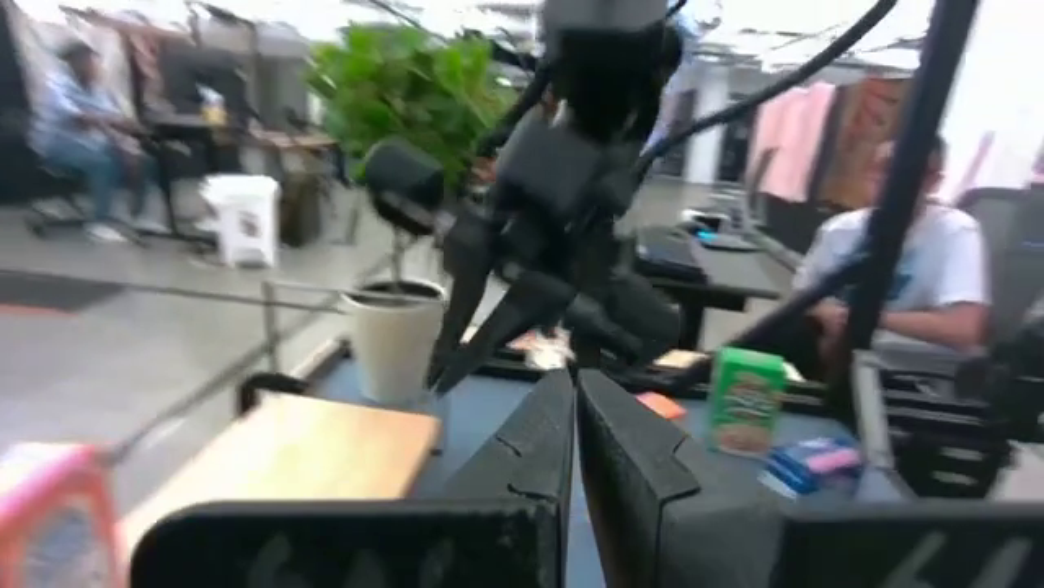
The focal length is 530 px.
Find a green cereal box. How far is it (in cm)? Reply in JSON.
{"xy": [747, 384], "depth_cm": 60.2}
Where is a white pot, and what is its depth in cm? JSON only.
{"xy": [393, 332], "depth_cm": 62.8}
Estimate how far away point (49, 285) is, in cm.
297.9
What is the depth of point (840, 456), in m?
0.427
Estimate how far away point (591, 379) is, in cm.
9.9
